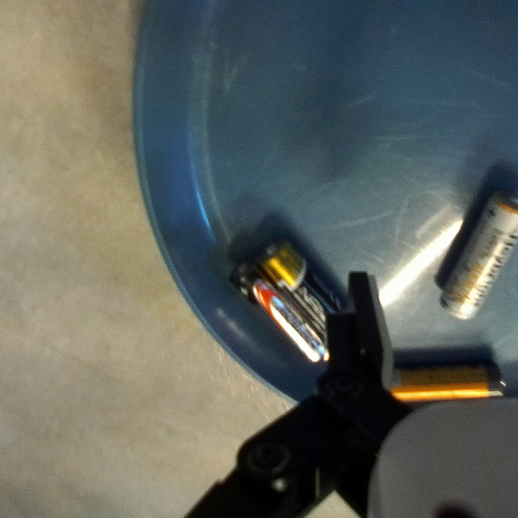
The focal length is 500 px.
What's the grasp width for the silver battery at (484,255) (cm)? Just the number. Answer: 1.4
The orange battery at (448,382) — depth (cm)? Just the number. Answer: 21.5
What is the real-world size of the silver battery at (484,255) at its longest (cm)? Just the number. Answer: 4.9
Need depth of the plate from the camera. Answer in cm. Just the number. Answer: 16.1
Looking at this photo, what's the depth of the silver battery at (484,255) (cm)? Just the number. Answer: 17.7
